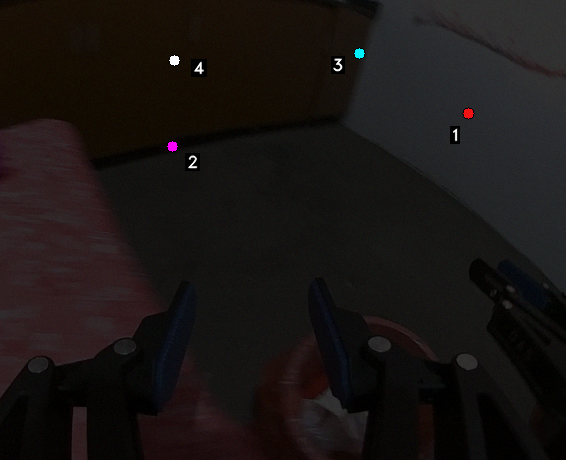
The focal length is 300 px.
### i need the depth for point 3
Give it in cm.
157 cm

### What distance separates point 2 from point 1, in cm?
150 cm

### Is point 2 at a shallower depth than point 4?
No

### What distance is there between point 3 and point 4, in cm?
115 cm

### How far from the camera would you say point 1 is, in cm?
129 cm

